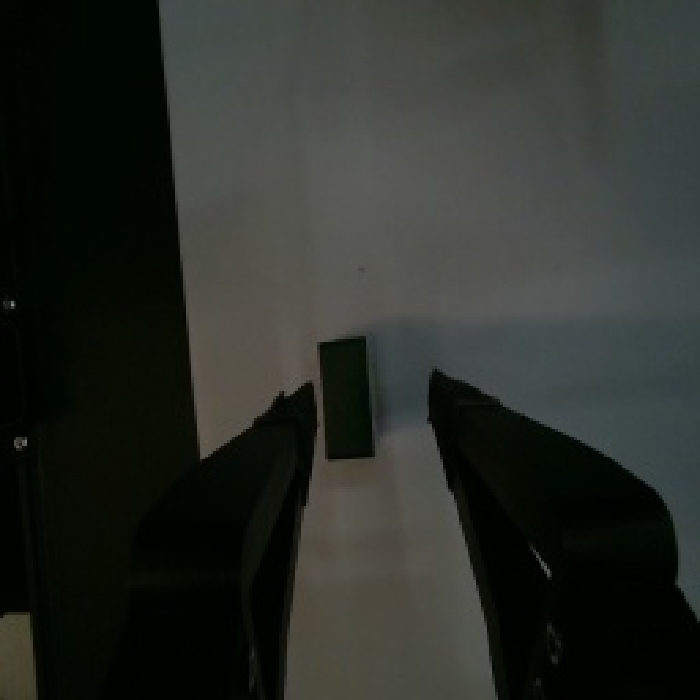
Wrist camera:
Q1. How much distance separates the camera from the point at (x=406, y=296)?
A1. 20.8 cm

Q2. need distance the point at (x=45, y=509) to the point at (x=567, y=132)
A2. 31.0 cm

Q3. Tell me the distance between the camera and the point at (x=45, y=509).
A3. 23.8 cm

Q4. Looking at this photo, what's the depth of the point at (x=198, y=425)?
A4. 22.5 cm

Q5. How far off is the point at (x=572, y=143) from whoever took this picture?
A5. 19.5 cm

Q6. Quick one: depth of the point at (x=567, y=132)?
A6. 19.6 cm

